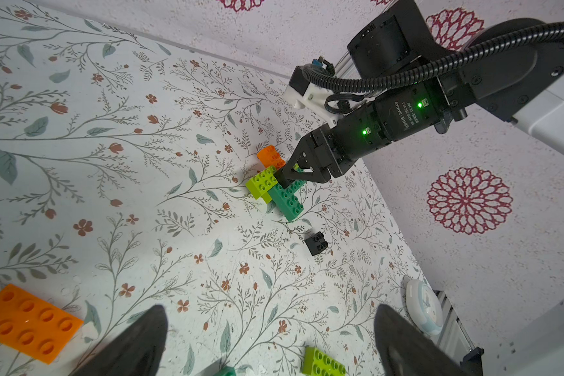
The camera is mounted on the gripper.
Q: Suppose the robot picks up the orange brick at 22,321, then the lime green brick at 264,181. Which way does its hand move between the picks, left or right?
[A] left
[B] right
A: B
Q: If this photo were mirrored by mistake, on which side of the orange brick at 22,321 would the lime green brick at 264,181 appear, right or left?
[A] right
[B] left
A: B
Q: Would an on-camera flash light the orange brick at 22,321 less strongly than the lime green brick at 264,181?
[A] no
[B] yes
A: A
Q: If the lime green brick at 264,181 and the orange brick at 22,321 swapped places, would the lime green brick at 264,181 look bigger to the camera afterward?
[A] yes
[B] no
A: A
